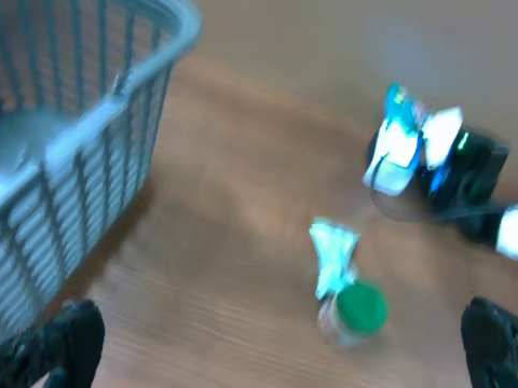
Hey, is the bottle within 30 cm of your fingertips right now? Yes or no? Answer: no
